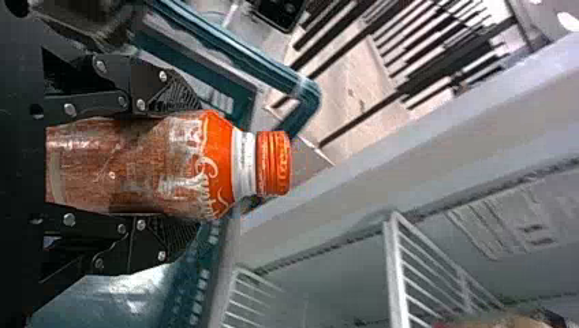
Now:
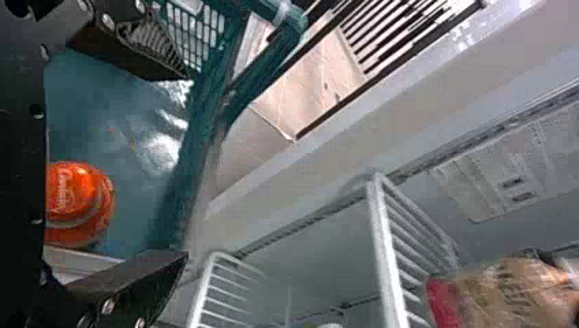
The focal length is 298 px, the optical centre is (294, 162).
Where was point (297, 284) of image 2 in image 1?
[313, 301]
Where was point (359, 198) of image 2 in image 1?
[377, 233]
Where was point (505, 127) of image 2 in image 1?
[524, 180]
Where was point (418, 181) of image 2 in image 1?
[435, 220]
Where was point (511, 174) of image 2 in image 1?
[531, 221]
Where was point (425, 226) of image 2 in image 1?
[441, 261]
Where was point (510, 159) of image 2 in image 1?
[529, 207]
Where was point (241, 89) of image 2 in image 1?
moved
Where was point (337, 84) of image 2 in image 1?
[362, 89]
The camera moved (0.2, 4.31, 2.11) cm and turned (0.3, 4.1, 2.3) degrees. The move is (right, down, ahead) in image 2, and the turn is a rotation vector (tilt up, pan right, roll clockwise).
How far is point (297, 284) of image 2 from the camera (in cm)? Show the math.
In image 1: (313, 301)
Lens distortion: small
Corrected for the turn = (313, 301) rotated by (-0.3, -4.1, -2.3) degrees = (297, 302)
Shift in y = 302 − 284 = 18 px
Pixels from centre = 302 − 162 = 140 px
Depth = (focal length × move down − pixels from centre × move ahead) / shift = (298 × 4.31 − 140 × 2.11) / 18 = (1284.38 − 295.4) / 18 = 988.98 / 18 = 54.9 cm
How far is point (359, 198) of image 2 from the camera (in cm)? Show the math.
In image 1: (377, 233)
Lens distortion: small
Corrected for the turn = (377, 233) rotated by (-0.3, -4.1, -2.3) degrees = (357, 230)
Shift in y = 230 − 198 = 32 px
Pixels from centre = 230 − 162 = 68 px
Depth = (focal length × move down − pixels from centre × move ahead) / shift = (298 × 4.31 − 68 × 2.11) / 32 = (1284.38 − 143.48) / 32 = 1140.9 / 32 = 35.7 cm
